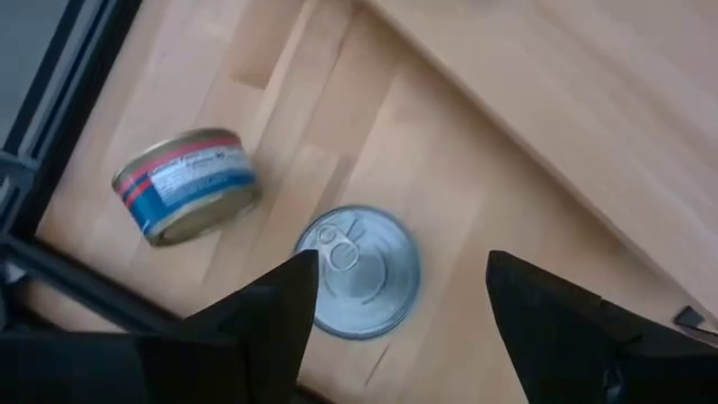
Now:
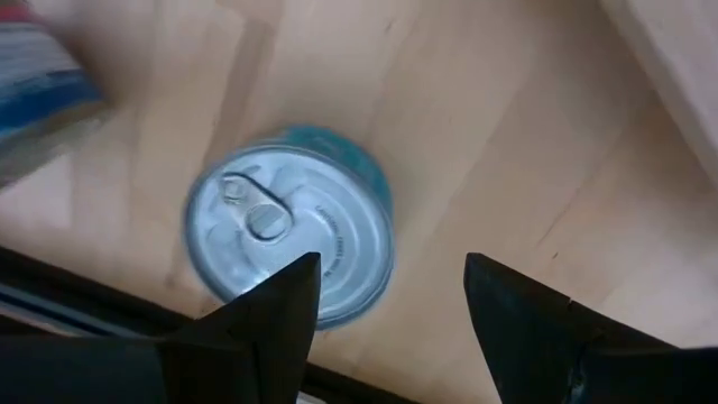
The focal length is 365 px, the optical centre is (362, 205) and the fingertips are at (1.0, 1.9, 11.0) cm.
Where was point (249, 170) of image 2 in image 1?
[337, 221]
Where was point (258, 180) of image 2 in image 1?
[341, 228]
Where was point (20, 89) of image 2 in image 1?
[231, 172]
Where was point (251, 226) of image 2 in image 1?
[333, 258]
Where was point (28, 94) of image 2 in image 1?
[231, 176]
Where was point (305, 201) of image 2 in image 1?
[368, 244]
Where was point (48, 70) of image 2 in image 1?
[243, 167]
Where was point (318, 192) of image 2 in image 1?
[376, 236]
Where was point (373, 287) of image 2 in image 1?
[397, 313]
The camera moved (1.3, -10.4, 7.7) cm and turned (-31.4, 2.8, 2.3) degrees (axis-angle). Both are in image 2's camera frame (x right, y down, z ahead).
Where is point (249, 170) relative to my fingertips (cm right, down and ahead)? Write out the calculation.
Same point in image 1: (337, 221)
Lens distortion: small
Without the rotation = (337, 221) rotated by (31.4, -2.8, -2.3) degrees = (310, 5)
Disparity in y = 5 − 170 = -165 px
Pixels from centre = 5 − 205 = -200 px
Depth = (focal length × move down − pixels from centre × move ahead) / disparity = (365 × (-10.4) − (-200) × 7.7) / (-165) = (-3796 − (-1540)) / (-165) = -2256 / (-165) = 13.7 cm
Right of the camera = (x − centre x) × depth / focal length = (249 − 362) × 13.7 / 365 = -4.2 cm
Down from the camera = (y − centre y) × depth / focal length = (170 − 205) × 13.7 / 365 = -1.3 cm
From the fingertips = (right, down, depth) − fingertips = (-4.2, -1.3, 13.7) − (1.0, 1.9, 11.0) = (-5.2, -3.2, 2.7) cm
If I closed now, would that point be between the fingertips? no
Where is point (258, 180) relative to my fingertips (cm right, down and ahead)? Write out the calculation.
Same point in image 1: (341, 228)
Lens distortion: small
Without the rotation = (341, 228) rotated by (31.4, -2.8, -2.3) degrees = (315, 14)
Disparity in y = 14 − 180 = -166 px
Pixels from centre = 14 − 205 = -191 px
Depth = (focal length × move down − pixels from centre × move ahead) / disparity = (365 × (-10.4) − (-191) × 7.7) / (-166) = (-3796 − (-1470.7)) / (-166) = -2325.3 / (-166) = 14.0 cm
Right of the camera = (x − centre x) × depth / focal length = (258 − 362) × 14.0 / 365 = -4.0 cm
Down from the camera = (y − centre y) × depth / focal length = (180 − 205) × 14.0 / 365 = -1.0 cm
From the fingertips = (right, down, depth) − fingertips = (-4.0, -1.0, 14.0) − (1.0, 1.9, 11.0) = (-5.0, -2.9, 3.0) cm
If I closed now, would that point be between the fingertips? no
